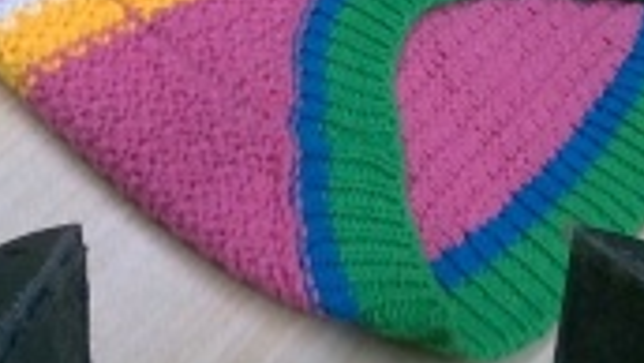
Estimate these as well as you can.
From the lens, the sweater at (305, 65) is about 175 mm away.
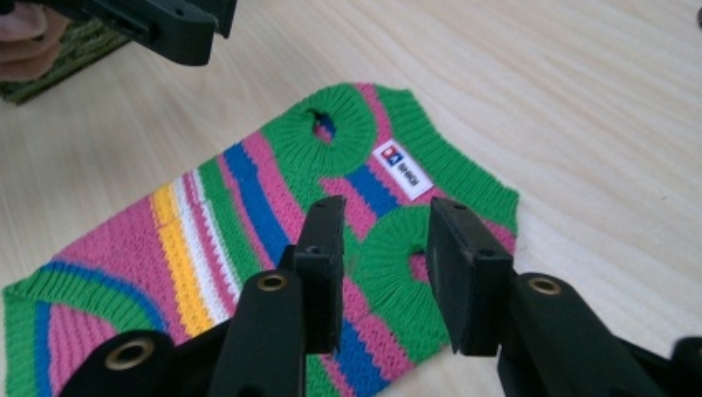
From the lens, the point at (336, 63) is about 254 mm away.
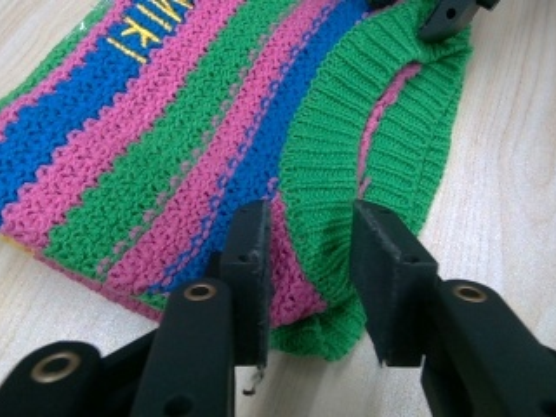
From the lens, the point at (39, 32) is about 155 mm away.
